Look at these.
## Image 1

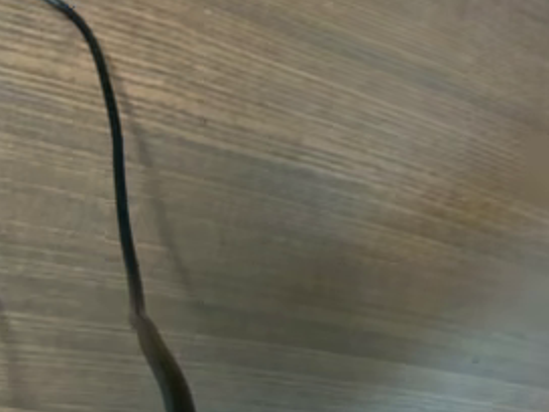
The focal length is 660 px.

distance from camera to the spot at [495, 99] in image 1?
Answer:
The estimated depth of the spot at [495, 99] in image 1 from the camera is 33.9cm.
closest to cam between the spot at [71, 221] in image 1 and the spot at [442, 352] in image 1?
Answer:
Of the two, the spot at [71, 221] in image 1 and the spot at [442, 352] in image 1, the one nearest the camera is the spot at [71, 221] in image 1.
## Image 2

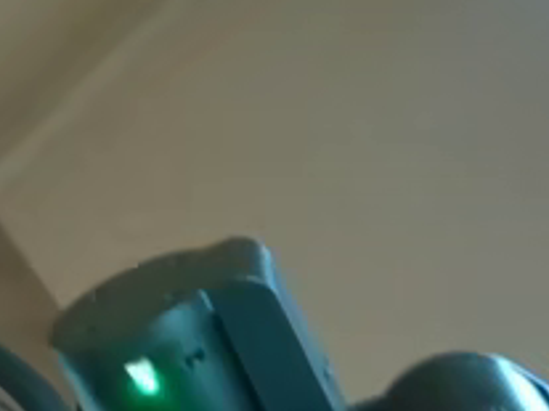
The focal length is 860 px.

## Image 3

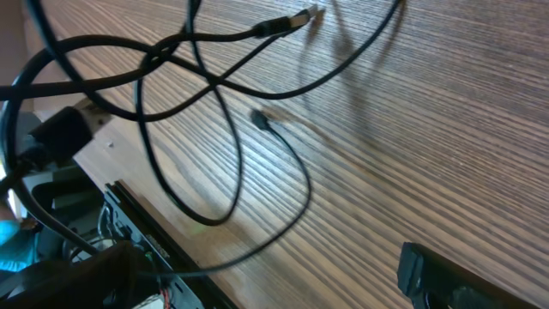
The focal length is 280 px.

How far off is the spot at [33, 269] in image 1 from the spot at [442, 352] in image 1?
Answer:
The straight-line distance between the spot at [442, 352] in image 1 and the spot at [33, 269] in image 1 is 21.5cm.
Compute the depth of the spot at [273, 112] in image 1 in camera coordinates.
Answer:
From the lens, the spot at [273, 112] in image 1 is about 28.1cm away.
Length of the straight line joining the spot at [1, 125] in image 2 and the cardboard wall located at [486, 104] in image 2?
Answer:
The estimated distance from the cardboard wall located at [486, 104] in image 2 to the spot at [1, 125] in image 2 is 54.4cm.
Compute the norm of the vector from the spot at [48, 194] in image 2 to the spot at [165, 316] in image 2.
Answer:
The distance from the spot at [48, 194] in image 2 to the spot at [165, 316] in image 2 is 86.4cm.
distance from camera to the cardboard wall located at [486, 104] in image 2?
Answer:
The distance from the camera to the cardboard wall located at [486, 104] in image 2 is 92.4cm.
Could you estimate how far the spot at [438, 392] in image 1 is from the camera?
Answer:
The camera is separated from the spot at [438, 392] in image 1 by 35.1cm.
